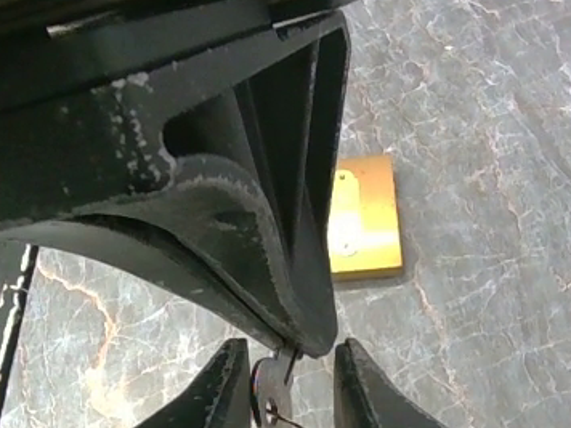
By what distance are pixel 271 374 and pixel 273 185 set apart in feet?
0.139

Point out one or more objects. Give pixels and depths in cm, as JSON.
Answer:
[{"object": "small key", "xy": [271, 403], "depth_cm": 15.2}]

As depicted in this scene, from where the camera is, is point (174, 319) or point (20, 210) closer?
point (20, 210)

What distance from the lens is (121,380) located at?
0.326 meters

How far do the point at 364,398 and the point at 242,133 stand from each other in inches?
1.74

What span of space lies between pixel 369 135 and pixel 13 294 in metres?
0.208

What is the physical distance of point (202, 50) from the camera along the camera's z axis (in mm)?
82

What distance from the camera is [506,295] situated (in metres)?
0.316

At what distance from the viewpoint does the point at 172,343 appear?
0.332m

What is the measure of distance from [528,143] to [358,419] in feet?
0.973

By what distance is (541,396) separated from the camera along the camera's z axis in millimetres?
288

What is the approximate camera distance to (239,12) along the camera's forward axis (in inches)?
3.73

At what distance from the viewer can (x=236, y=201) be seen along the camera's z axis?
3.88 inches

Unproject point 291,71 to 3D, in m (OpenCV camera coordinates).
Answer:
(0.001, -0.027, 0.137)

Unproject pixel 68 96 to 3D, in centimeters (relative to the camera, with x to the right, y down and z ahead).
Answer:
(-2.0, -1.1, 6.7)

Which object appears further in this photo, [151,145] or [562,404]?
[562,404]

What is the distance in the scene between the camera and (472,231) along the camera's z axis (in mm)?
338

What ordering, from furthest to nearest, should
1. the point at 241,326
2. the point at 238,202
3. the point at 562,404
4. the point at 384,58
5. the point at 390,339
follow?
1. the point at 384,58
2. the point at 390,339
3. the point at 562,404
4. the point at 241,326
5. the point at 238,202
